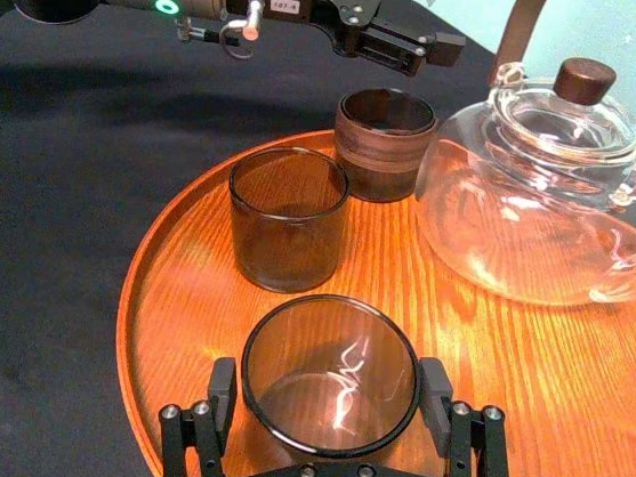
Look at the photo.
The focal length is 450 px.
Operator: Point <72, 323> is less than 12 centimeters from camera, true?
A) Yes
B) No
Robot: B) No
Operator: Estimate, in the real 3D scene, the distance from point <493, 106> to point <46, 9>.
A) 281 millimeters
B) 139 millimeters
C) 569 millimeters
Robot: A) 281 millimeters
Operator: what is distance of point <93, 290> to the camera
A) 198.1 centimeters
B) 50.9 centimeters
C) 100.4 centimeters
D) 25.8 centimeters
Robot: D) 25.8 centimeters
